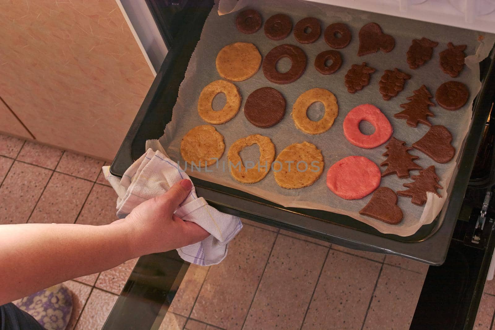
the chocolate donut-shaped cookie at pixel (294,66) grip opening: 6 centimetres
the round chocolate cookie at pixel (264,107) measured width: 6 centimetres
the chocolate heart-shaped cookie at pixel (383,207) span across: 4 centimetres
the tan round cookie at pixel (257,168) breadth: 6 centimetres
